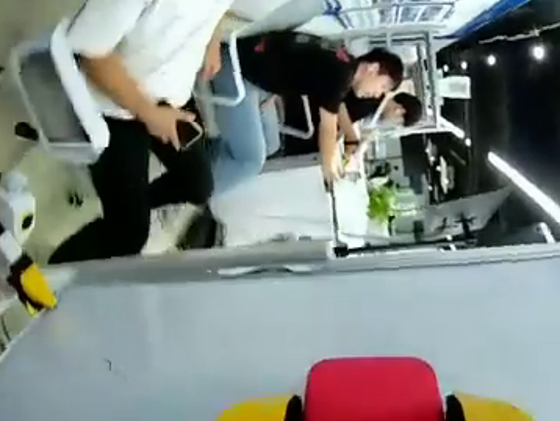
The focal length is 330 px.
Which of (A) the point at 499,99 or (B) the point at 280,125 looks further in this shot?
(A) the point at 499,99

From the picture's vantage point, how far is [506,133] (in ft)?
10.415

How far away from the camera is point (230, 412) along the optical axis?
0.090 metres

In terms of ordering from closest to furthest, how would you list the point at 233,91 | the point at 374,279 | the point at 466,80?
1. the point at 374,279
2. the point at 233,91
3. the point at 466,80

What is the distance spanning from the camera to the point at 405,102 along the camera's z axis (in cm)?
201.1

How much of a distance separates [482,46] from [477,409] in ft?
16.028

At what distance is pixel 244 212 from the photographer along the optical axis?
1.979 m

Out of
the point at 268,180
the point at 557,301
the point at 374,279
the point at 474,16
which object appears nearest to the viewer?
the point at 557,301

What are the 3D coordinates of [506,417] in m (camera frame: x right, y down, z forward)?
(0.063, 0.060, 0.066)

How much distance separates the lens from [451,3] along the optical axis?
245.8 cm

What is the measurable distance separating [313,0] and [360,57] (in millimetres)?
376

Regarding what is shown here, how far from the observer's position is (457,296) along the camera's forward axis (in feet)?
0.508

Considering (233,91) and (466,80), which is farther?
(466,80)

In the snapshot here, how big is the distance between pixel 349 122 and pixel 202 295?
1.905m

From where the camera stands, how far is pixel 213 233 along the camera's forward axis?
6.745ft

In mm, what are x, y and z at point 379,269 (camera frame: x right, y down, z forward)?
(63, 38, 201)

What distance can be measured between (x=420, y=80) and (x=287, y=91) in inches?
143.77

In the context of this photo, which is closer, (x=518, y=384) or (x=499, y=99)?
(x=518, y=384)

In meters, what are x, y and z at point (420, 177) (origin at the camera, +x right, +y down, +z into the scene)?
(2.082, -0.532, 4.670)

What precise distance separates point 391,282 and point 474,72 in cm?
496.9

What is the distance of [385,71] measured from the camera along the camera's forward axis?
4.764ft

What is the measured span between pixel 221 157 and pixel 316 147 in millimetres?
868

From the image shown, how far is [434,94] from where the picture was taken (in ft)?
13.399
